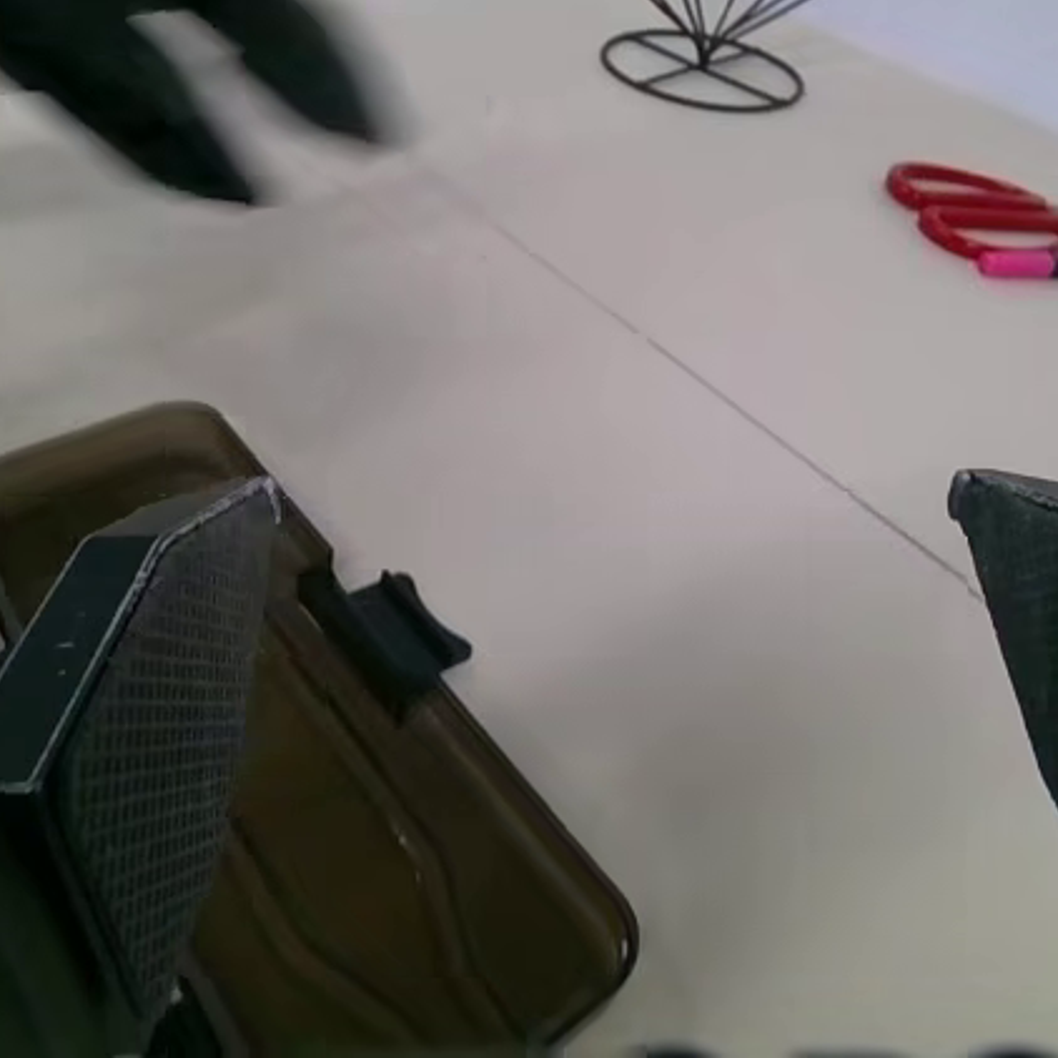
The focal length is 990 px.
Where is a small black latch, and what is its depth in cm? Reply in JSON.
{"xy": [399, 645], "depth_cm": 25.4}
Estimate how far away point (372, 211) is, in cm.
44.6
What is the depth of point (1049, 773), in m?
0.086
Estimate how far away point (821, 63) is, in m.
0.683
